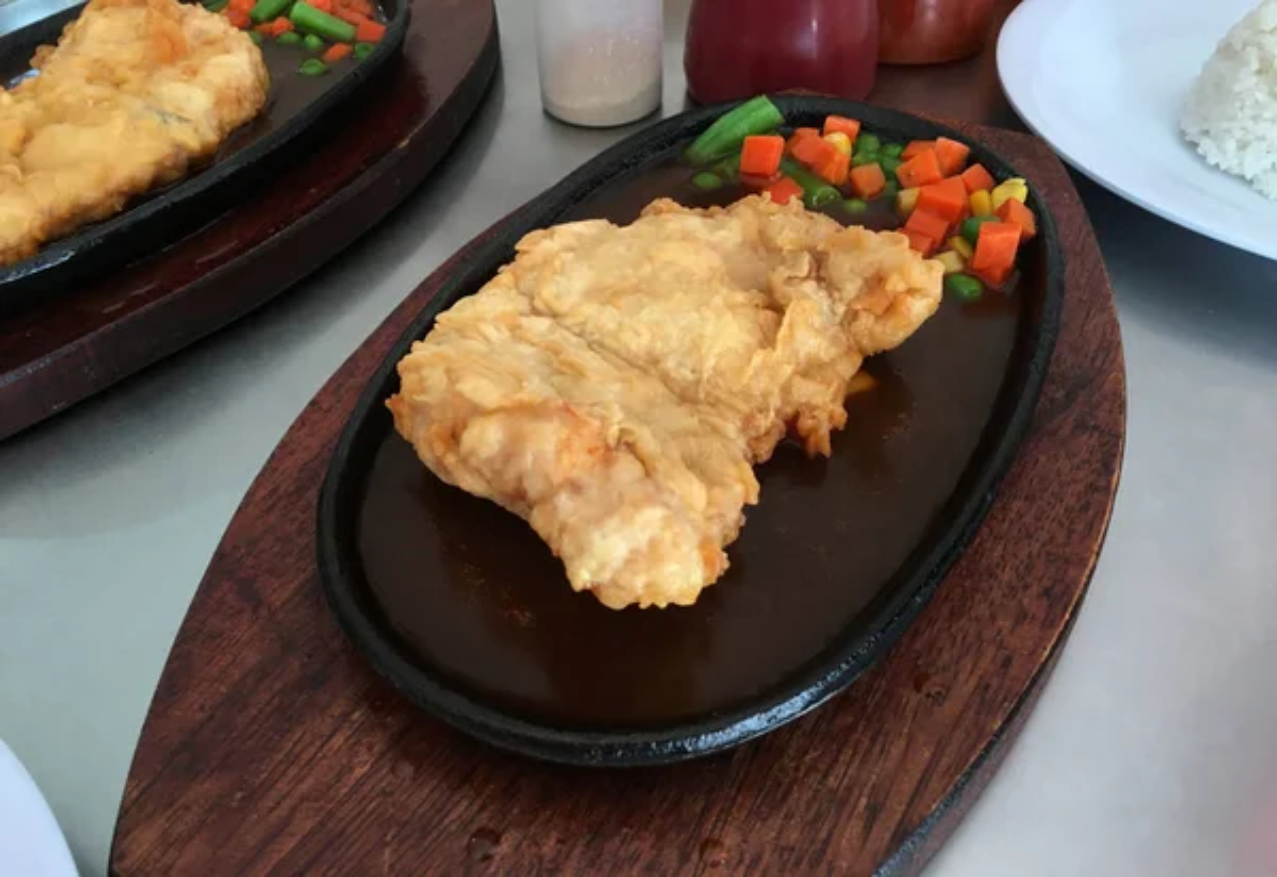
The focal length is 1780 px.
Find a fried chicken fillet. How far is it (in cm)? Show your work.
Pixel: (656, 379)
Edge pixels: (435, 473), (929, 260)
Apparent size = √((929 - 435)² + (473 - 260)²) = 538 px
Actual size ≈ 14.7 cm
Depth = focal length × actual size / apparent size = 1780 × 14.7 / 538 = 48.6 cm
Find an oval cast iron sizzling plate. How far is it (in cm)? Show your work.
Pixel: (784, 556)
Edge pixels: (375, 665), (1052, 345)
Apparent size = √((1052 - 375)² + (665 - 345)²) = 749 px
Actual size ≈ 19.4 cm
Depth = focal length × actual size / apparent size = 1780 × 19.4 / 749 = 46.1 cm
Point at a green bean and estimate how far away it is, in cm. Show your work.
Pixel: (735, 130)
Edge pixels: (686, 158), (775, 107)
Apparent size = √((775 - 686)² + (158 - 107)²) = 103 px
Actual size ≈ 3.5 cm
Depth = focal length × actual size / apparent size = 1780 × 3.5 / 103 = 60.5 cm
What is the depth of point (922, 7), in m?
0.712
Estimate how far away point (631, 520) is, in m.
0.430
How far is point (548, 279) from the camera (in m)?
0.497
